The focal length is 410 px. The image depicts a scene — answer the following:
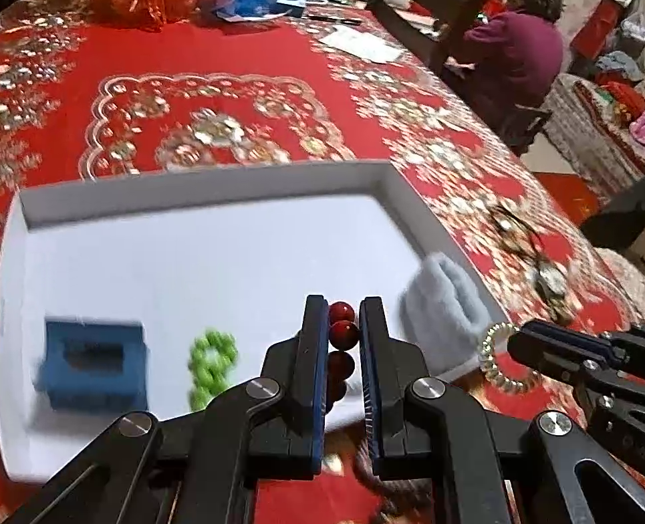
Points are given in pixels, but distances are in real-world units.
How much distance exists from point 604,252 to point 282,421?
4.094ft

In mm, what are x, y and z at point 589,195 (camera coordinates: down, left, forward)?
(-404, -1800, 2340)

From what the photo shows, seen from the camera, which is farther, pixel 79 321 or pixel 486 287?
pixel 486 287

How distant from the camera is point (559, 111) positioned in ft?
8.255

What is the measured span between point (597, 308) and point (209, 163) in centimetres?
43.1

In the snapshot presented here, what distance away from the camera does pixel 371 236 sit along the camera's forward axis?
0.360 m

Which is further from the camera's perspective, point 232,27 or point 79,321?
point 232,27

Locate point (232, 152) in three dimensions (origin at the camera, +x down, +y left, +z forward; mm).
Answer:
(-107, 90, 391)

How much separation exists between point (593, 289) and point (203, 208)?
1.368ft

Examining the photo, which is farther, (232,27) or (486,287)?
(232,27)

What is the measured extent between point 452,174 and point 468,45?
1317 mm

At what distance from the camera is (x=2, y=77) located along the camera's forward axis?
38.2 cm

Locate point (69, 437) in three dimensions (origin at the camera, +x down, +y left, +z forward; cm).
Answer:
(10.6, 14.6, 19.2)

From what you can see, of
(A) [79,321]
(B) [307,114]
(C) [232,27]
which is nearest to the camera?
(A) [79,321]

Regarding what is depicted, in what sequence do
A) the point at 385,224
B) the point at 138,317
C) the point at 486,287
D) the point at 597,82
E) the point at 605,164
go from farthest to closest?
the point at 597,82 → the point at 605,164 → the point at 385,224 → the point at 486,287 → the point at 138,317

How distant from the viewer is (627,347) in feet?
0.563

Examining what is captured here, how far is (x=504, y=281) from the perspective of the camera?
36.9cm

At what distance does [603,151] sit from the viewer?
7.208ft

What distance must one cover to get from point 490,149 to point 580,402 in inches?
18.24

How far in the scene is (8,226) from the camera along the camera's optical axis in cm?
22.8

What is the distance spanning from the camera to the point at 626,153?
2.045m

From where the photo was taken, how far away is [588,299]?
15.05 inches

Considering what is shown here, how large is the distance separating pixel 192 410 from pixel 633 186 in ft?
4.200
